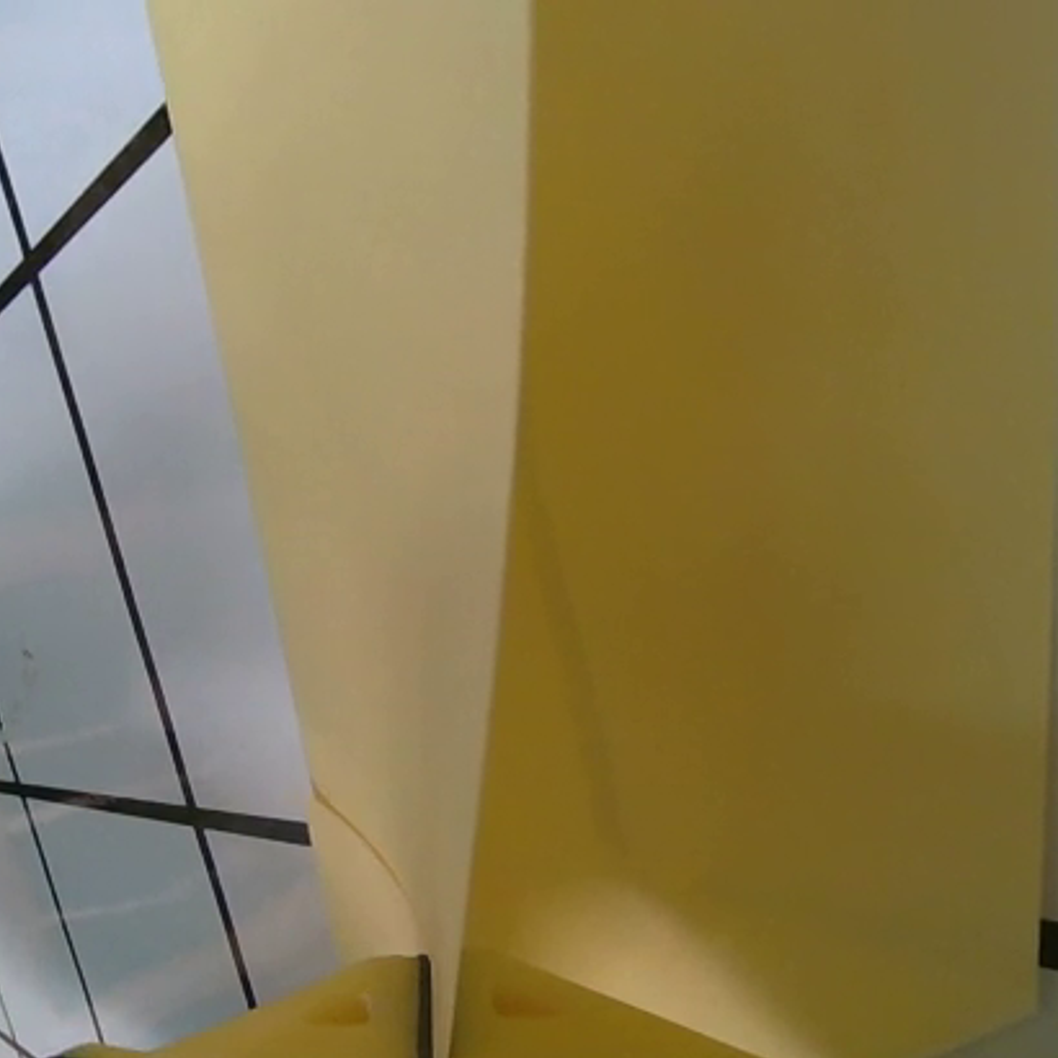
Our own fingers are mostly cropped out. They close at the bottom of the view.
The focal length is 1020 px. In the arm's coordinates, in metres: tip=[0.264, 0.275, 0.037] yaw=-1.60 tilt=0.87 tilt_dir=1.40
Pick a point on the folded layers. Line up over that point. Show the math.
Folded layers: pixel (749, 517)
Going straight down, the gripper lands at: (598, 905)
Offset right in the image ≈ 0.013 m
Offset up in the image ≈ 0.043 m
Image right, in the arm's axes = (cos(yaw), sin(yaw)) = (cos(-1.60), sin(-1.60)) = (-0.029, -1.000)
Image up, in the arm's axes = (-sin(yaw), cos(yaw)) = (1.000, -0.029)
Move = offset right × image right + offset up × image up = 0.013 × (-0.029, -1.000) + 0.043 × (1.000, -0.029) = (0.043, -0.014) m
New position = tip + move = (0.264, 0.275) + (0.043, -0.014) = (0.307, 0.261) m
Length of the move = √(0.043² + (-0.014)²) = 0.045 m
Lined up before moving (within 0.02 m)? 0.045 ≥ 0.02, so no
